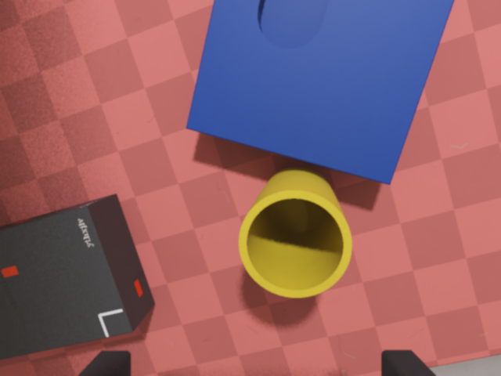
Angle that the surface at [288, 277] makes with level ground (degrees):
90
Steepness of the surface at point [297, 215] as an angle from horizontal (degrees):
0
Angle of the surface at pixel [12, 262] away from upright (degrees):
90
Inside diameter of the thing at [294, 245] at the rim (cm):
3.0
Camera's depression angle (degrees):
77
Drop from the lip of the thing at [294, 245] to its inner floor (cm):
5.9
